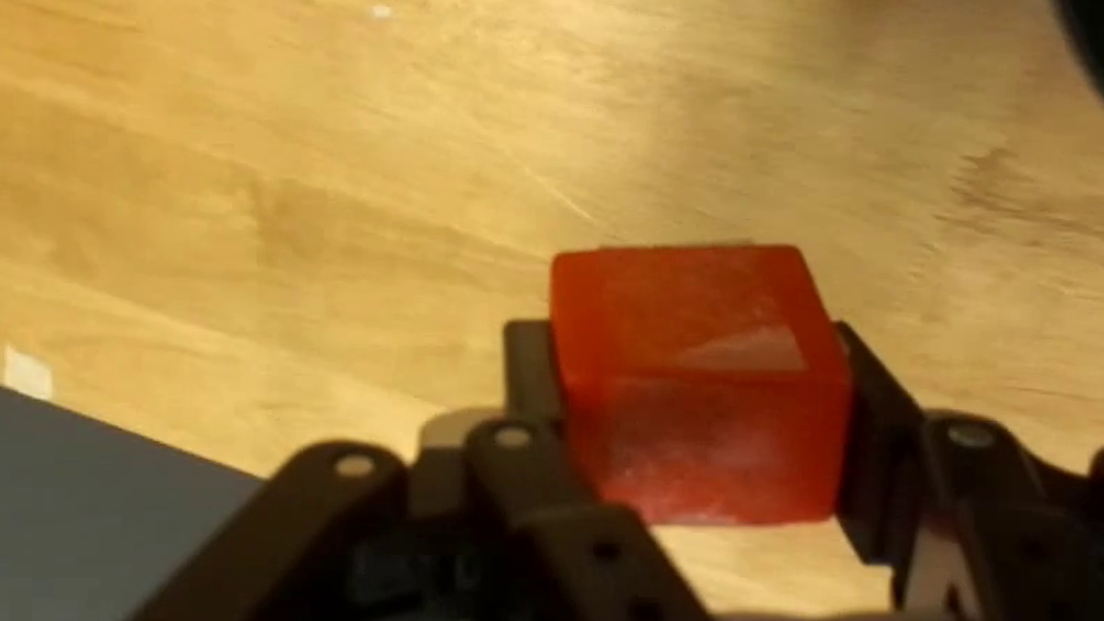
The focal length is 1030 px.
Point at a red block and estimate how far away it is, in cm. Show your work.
Pixel: (699, 383)
Endpoints: (560, 385), (852, 385)
Span in pixels = 852 - 560 = 292 px
Actual span ≈ 4.0 cm
Depth = focal length · actual span / span in pixels = 1030 · 4.0 / 292 = 14.1 cm
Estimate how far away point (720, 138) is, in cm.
29.9
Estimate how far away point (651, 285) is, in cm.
15.3
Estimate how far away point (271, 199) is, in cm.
35.8
